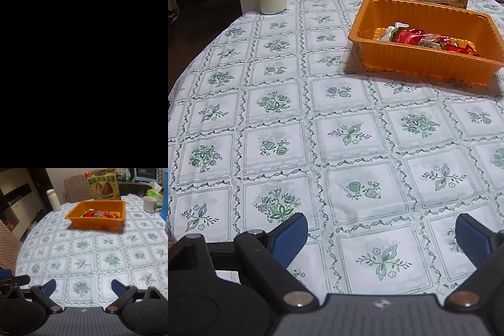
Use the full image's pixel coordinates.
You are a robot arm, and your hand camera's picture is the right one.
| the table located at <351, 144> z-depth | 37.0 cm |
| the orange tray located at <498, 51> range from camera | 41.3 cm |
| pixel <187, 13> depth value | 244.5 cm |
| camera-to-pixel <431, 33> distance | 49.9 cm |
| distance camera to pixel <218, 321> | 5.3 cm |
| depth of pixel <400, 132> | 37.9 cm |
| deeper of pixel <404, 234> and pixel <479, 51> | pixel <479, 51> |
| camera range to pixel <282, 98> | 42.8 cm |
